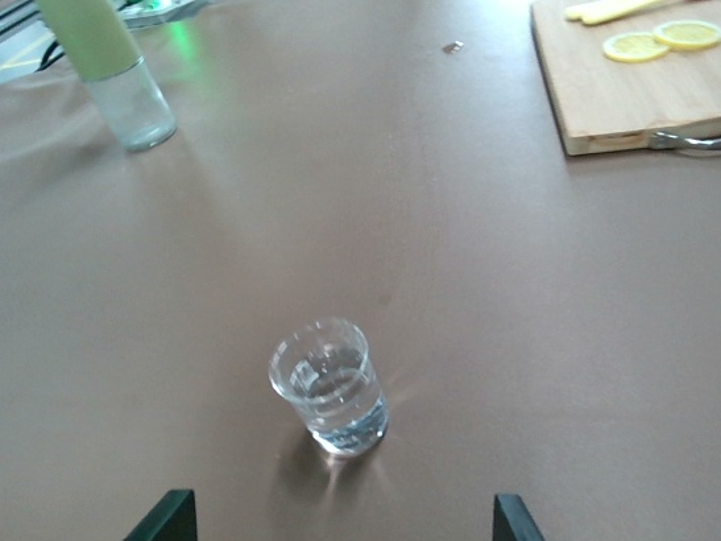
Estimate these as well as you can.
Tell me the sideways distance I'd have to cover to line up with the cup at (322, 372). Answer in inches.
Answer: Something like 0.8in left.
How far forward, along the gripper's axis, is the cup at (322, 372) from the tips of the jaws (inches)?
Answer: About 4.7in, forward only.
